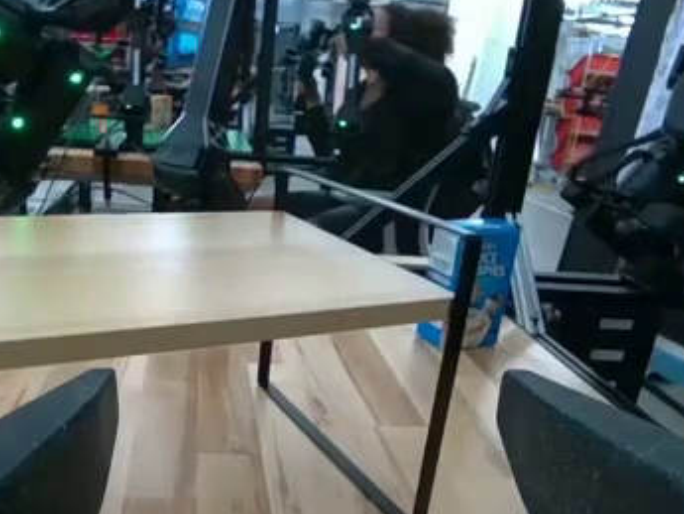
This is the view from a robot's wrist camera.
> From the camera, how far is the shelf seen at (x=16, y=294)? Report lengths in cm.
26.1
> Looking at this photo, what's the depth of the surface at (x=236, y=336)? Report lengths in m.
0.270
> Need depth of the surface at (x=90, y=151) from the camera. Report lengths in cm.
176.9
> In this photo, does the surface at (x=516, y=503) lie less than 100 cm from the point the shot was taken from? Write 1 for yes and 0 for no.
1
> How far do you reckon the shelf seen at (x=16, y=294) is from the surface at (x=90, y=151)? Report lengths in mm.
1645
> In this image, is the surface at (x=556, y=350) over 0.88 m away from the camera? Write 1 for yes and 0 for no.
0
